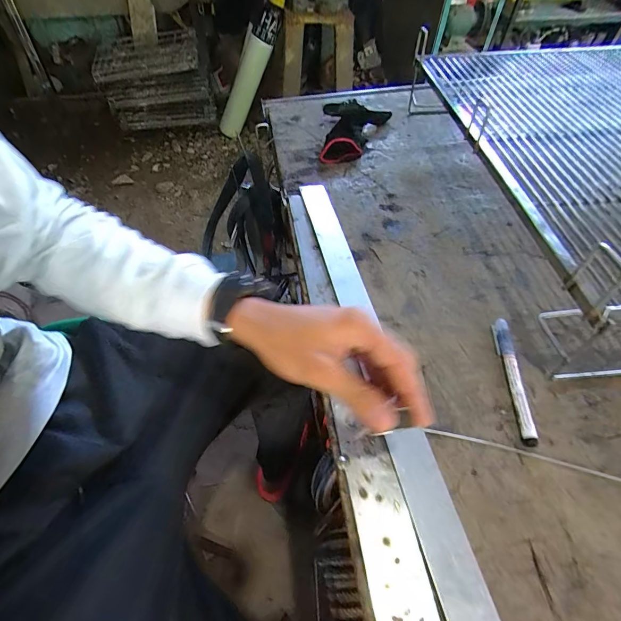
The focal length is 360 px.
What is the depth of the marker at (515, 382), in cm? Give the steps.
Edges: (497, 319), (531, 447)
True span parallel to the image plane ~ 13.6 cm
Span in pixels = sqrt((531 - 497)**2 + (447 - 319)**2) = 132 px
Depth = focal length * true span / span in pixels = 360 * 13.6 / 132 = 37.1 cm
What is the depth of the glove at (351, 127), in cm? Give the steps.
Edges: (323, 112), (391, 112)
True span parallel to the image plane ~ 12.5 cm
Span in pixels = 391 - 323 = 68 px
Depth = focal length * true span / span in pixels = 360 * 12.5 / 68 = 66.2 cm
